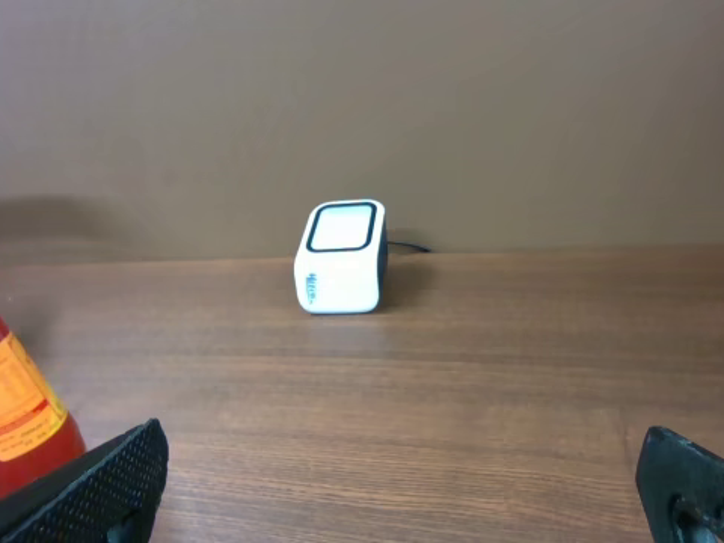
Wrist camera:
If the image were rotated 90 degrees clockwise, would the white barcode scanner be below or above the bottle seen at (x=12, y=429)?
below
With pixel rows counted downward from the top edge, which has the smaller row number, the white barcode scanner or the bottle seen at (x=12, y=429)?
the white barcode scanner
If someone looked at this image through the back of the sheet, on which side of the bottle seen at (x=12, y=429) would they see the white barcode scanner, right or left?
left
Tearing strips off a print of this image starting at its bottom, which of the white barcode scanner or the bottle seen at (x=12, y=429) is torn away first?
the bottle
